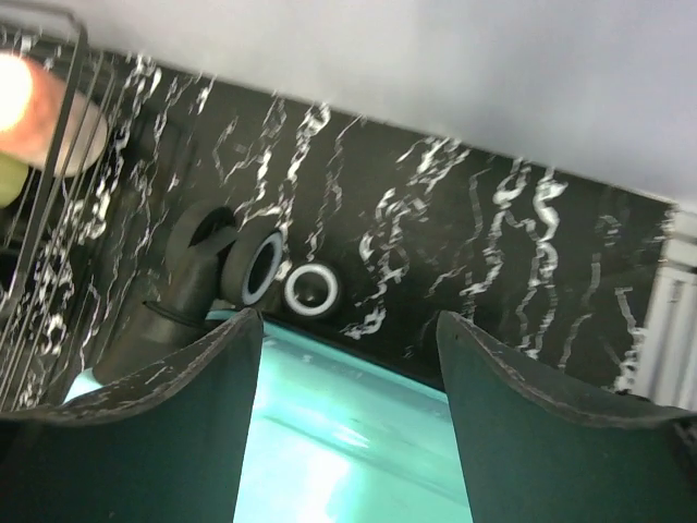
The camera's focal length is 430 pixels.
**Given pixel (480,65) and pixel (53,125), return the one farther from the camera.**
Pixel (53,125)

**How far from pixel (536,181) is pixel (480,65)? A rough figure will do. Write numbers in words.**
Sixteen centimetres

**Please tell me the depth of pixel (85,219) as seen from the camera. A rough figure will do. Write numbers in words.**
Forty-seven centimetres

**i need the depth for pixel (396,108)
A rough figure will do. Write numbers in words.**
Forty-two centimetres

